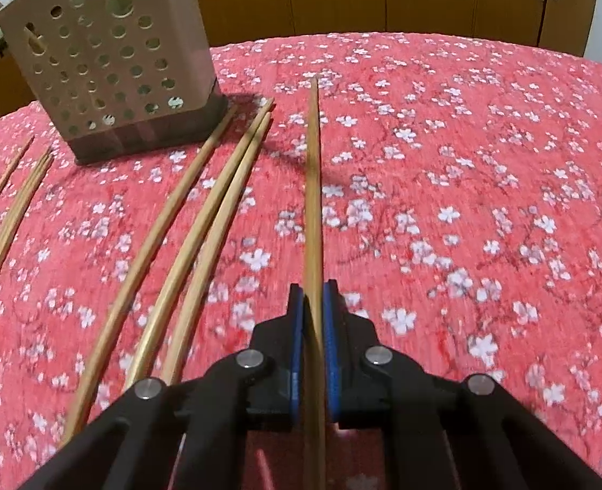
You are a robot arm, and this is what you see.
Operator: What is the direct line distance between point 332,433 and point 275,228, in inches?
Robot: Around 3.7 inches.
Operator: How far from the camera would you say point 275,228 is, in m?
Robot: Around 0.157 metres.
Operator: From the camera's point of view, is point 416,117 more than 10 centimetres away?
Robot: Yes.
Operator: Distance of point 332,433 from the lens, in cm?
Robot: Around 10.2 centimetres.
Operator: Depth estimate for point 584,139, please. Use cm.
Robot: Around 17.0 centimetres.
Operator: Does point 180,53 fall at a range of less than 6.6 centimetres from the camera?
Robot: No.
